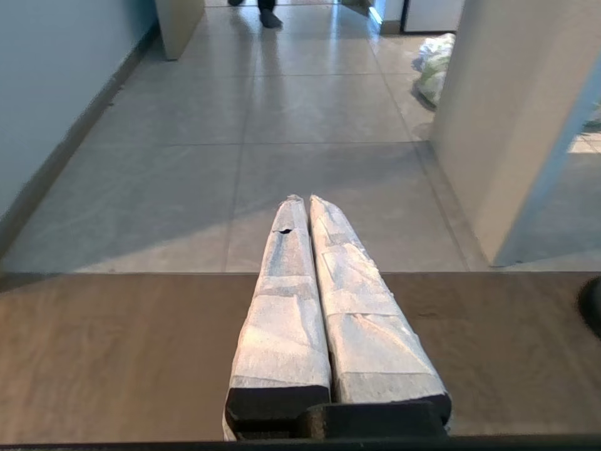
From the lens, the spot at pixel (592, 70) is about 71.1 cm away.
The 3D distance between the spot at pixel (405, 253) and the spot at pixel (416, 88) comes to 103.4 cm.
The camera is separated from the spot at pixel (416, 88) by 182.6 cm.
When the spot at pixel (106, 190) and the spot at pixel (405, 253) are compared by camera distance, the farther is the spot at pixel (106, 190).
